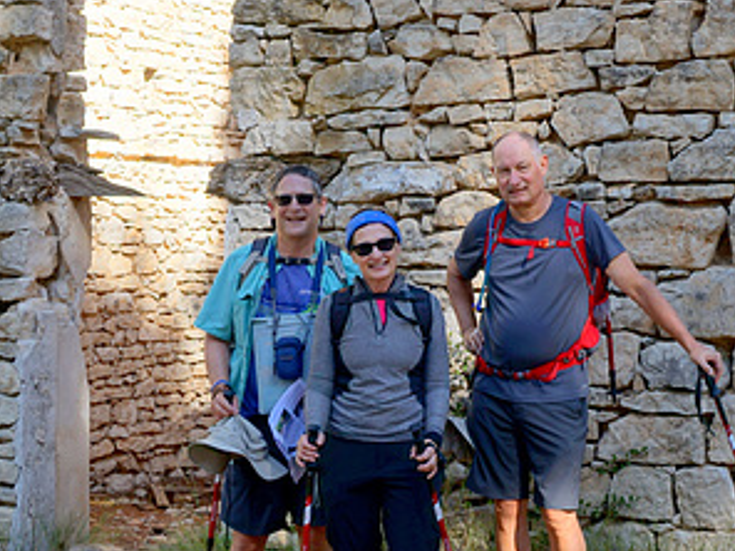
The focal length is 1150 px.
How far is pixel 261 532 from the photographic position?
168 inches

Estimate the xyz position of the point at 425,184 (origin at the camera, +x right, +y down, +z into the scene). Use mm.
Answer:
(279, -429, 5427)

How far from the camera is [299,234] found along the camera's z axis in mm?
4289

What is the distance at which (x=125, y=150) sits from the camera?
9923 millimetres

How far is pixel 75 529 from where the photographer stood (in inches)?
286

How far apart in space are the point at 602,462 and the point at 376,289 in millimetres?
1527

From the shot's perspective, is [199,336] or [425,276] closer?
[425,276]

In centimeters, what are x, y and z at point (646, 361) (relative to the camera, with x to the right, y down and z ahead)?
(120, 37, 483)

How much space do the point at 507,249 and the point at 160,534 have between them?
5.06m

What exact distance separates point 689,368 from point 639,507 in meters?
0.62

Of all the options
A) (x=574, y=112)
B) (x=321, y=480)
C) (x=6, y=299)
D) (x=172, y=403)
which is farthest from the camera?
(x=172, y=403)

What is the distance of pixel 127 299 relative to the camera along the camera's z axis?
10015 millimetres

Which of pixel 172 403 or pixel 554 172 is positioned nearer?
pixel 554 172

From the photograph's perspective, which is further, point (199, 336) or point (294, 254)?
point (199, 336)

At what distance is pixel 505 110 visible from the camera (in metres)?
5.22

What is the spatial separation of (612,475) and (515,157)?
158cm

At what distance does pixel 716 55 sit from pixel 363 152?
179 centimetres

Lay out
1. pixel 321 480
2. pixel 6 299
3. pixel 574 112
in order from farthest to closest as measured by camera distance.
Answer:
1. pixel 6 299
2. pixel 574 112
3. pixel 321 480

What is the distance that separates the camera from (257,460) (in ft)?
13.6

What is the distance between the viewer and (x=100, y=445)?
976 cm

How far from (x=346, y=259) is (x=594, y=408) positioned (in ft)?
4.38

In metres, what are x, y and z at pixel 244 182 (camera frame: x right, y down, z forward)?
(-0.60, -0.47, 5.85)

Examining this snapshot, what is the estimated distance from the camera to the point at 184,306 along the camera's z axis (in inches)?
413
